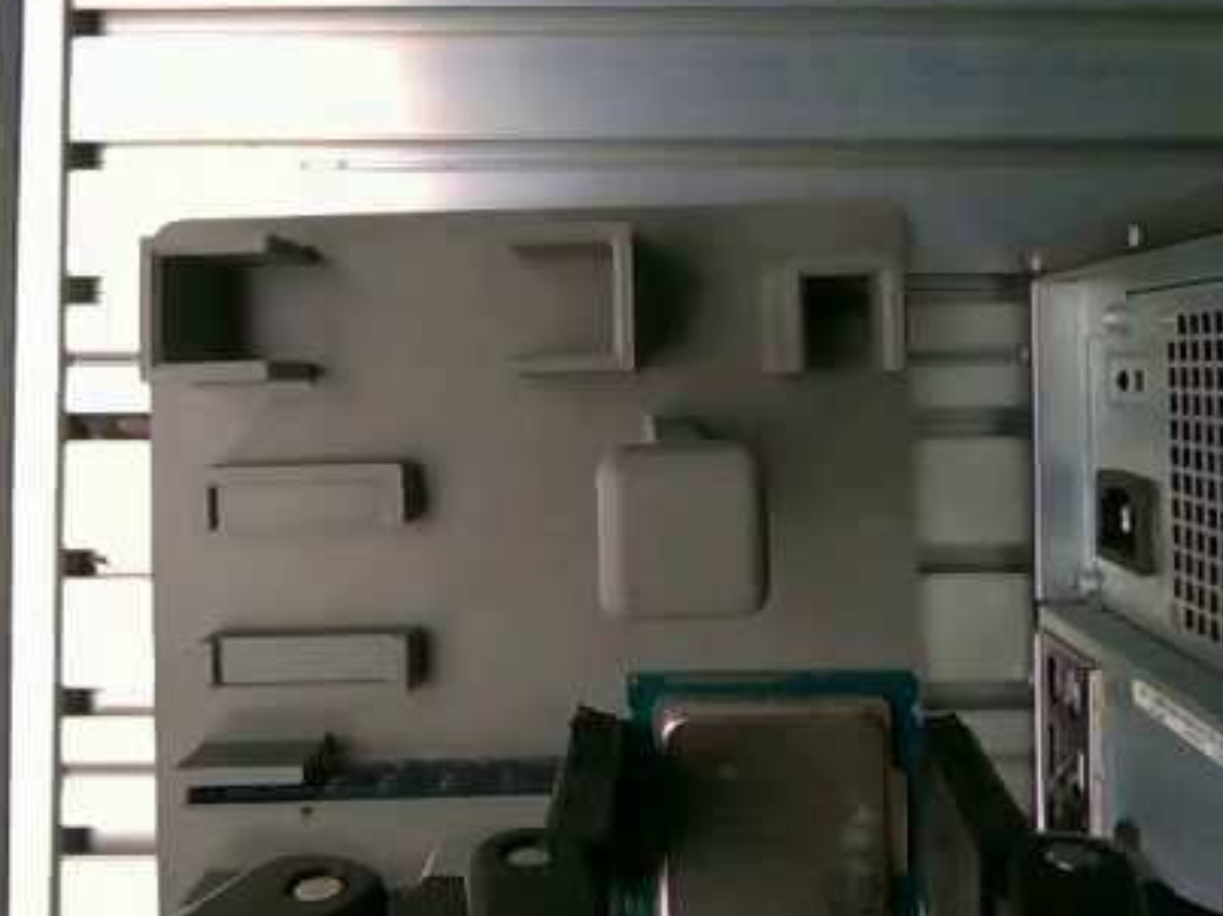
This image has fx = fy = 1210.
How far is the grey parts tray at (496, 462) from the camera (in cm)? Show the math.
Real size ≈ 21.5 cm
Opposite edges: (156, 564), (911, 540)
Size in pixels = √((911 − 156)² + (564 − 540)²) = 755 px
Depth = focal length × real size / size in pixels = 1210 × 21.5 / 755 = 34.5 cm
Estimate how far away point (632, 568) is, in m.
0.20
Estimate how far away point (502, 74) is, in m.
0.35
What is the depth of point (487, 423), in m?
0.34
